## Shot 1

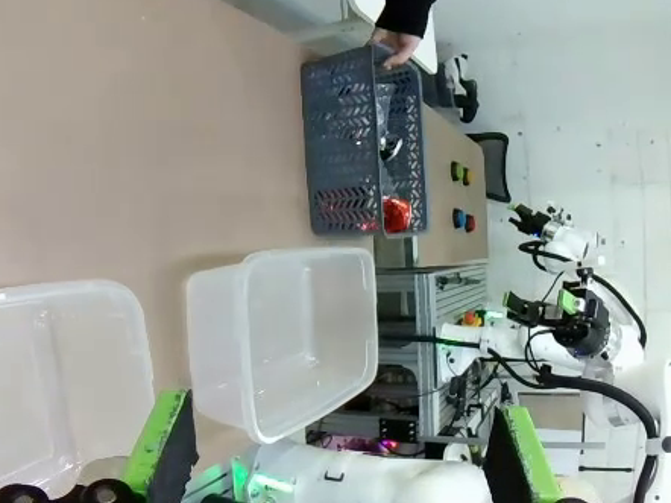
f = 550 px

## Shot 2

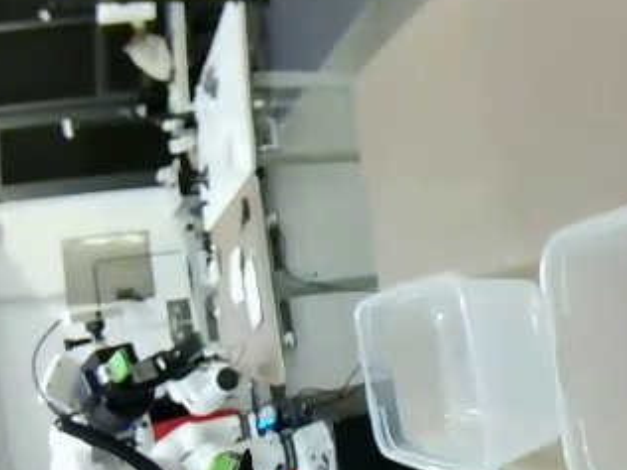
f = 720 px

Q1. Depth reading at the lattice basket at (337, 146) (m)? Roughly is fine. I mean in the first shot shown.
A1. 0.8 m

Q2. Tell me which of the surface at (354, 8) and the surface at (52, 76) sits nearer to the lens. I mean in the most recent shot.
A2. the surface at (354, 8)

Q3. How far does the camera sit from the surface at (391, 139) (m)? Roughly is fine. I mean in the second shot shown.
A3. 1.0 m

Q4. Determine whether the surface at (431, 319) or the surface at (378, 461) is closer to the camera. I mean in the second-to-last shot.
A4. the surface at (378, 461)

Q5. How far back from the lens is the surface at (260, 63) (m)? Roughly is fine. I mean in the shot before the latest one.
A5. 0.8 m

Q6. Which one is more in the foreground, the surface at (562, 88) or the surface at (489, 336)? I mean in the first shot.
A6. the surface at (489, 336)

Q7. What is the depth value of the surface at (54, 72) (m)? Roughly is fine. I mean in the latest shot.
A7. 4.5 m

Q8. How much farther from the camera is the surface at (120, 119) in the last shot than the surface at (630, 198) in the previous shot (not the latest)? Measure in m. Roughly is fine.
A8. 1.8 m

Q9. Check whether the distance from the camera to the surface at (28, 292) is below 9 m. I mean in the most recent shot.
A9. yes

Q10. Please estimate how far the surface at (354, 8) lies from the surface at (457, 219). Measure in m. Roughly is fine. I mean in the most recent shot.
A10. 2.5 m

